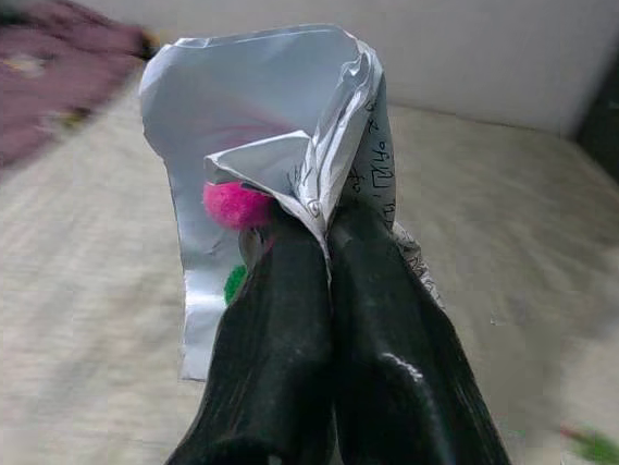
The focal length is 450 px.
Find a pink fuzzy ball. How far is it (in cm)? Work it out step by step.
Location: (236, 208)
Edges: (237, 182), (237, 229)
Apparent span = 229 - 182 = 47 px
Real span ≈ 1.1 cm
Distance = focal length × real span / apparent span = 450 × 1.1 / 47 = 10.5 cm
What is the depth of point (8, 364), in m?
0.498
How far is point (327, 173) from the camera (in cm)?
8.8
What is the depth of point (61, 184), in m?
0.782
